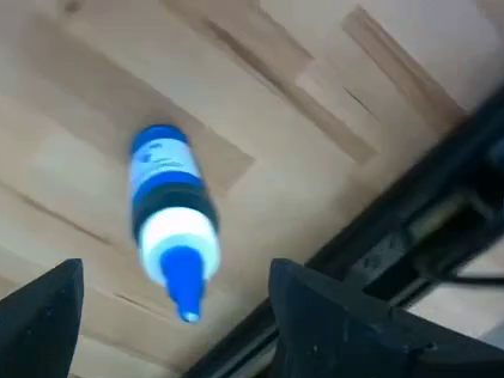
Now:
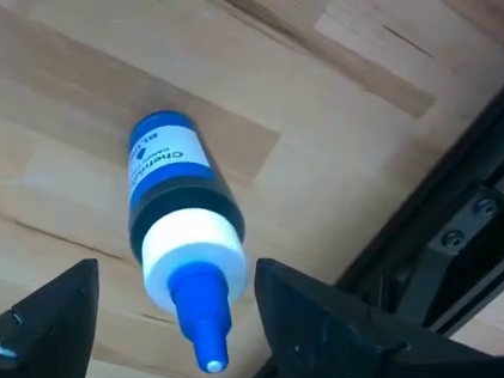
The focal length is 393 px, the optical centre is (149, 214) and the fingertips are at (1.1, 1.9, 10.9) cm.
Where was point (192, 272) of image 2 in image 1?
[180, 253]
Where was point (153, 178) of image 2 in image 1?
[156, 180]
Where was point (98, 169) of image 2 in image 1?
[102, 162]
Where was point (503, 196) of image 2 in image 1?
[413, 238]
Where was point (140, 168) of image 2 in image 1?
[145, 170]
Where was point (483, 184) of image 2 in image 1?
[400, 225]
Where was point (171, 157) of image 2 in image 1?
[172, 165]
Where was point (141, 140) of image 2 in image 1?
[146, 146]
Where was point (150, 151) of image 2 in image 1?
[154, 157]
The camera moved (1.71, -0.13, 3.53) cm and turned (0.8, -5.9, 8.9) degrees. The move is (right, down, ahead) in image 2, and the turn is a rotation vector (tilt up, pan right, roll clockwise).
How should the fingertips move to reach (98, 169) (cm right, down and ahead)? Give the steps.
Same point in image 1: (102, 162)
Lens distortion: small
Without the rotation = (102, 162) rotated by (-0.8, 5.9, -8.9) degrees = (136, 173)
Parallax in x = 136 - 98 = 38 px
Pixels from centre = 136 - 149 = -13 px
Depth = (focal length * move right - pixels from centre * move ahead) / parallax = (393 * 1.71 - (-13) * 3.53) / 38 = (672.03 - (-45.89)) / 38 = 717.92 / 38 = 18.9 cm
Right of the camera = (x - centre x) * depth / focal length = (98 - 149) * 18.9 / 393 = -2.5 cm
Down from the camera = (y - centre y) * depth / focal length = (169 - 214) * 18.9 / 393 = -2.2 cm
From the fingertips = (right, down, depth) - fingertips = (-2.5, -2.2, 18.9) - (1.1, 1.9, 10.9) = (-3.6, -4.1, 8.0) cm
Between the fingers? no
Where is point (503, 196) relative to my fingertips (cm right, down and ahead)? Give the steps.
Same point in image 1: (413, 238)
Lens distortion: small
Without the rotation = (413, 238) rotated by (-0.8, 5.9, -8.9) degrees = (477, 198)
Parallax in x = 477 - 503 = -26 px
Pixels from centre = 477 - 149 = 328 px
Depth = (focal length * move right - pixels from centre * move ahead) / parallax = (393 * 1.71 - 328 * 3.53) / (-26) = (672.03 - 1157.84) / (-26) = -485.81 / (-26) = 18.7 cm
Right of the camera ≈ 17.1 cm
Down from the camera ≈ -0.8 cm
From the fingertips = (right, down, depth) - fingertips = (17.1, -0.8, 18.7) - (1.1, 1.9, 10.9) = (16.0, -2.7, 7.8) cm
Between the fingers? no
